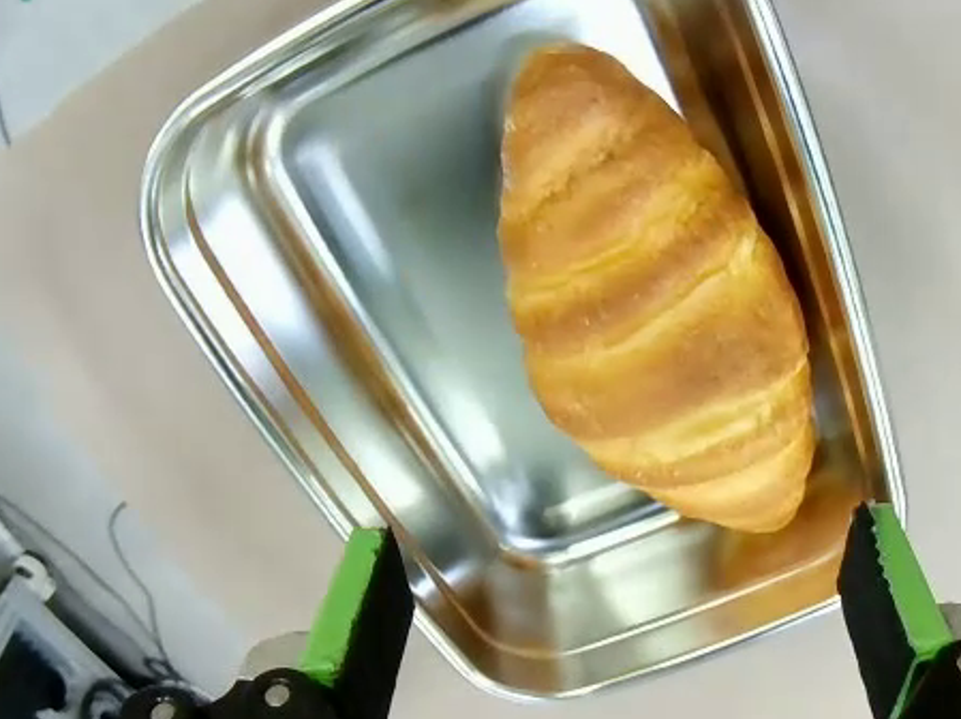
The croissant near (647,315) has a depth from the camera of seventeen centimetres.
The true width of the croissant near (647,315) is six centimetres.
